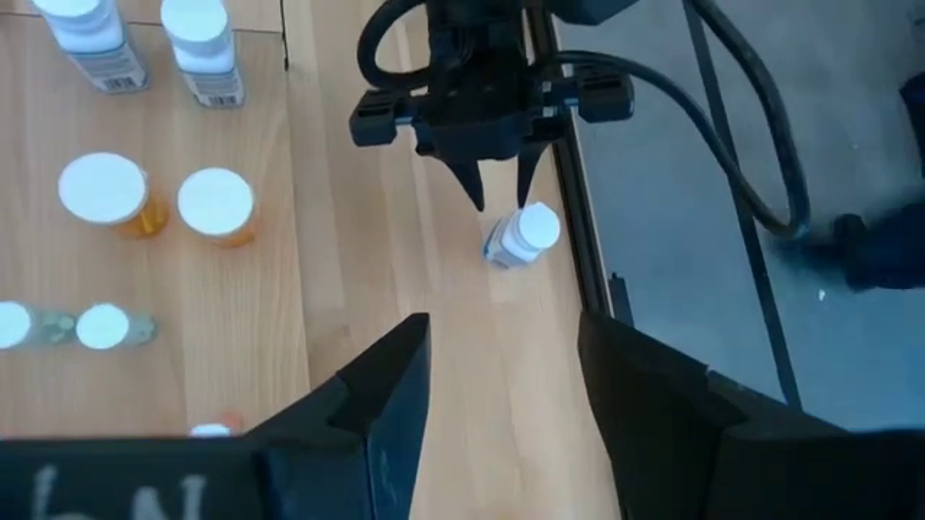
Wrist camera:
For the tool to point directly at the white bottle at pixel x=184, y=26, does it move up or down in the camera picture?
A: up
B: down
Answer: A
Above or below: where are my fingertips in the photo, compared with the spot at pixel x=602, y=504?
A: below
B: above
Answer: B
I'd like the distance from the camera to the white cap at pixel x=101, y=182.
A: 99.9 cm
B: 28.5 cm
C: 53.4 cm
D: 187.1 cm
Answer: B
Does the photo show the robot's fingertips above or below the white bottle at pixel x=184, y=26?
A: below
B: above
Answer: A
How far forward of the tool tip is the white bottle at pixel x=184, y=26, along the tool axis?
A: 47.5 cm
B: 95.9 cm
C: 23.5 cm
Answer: C
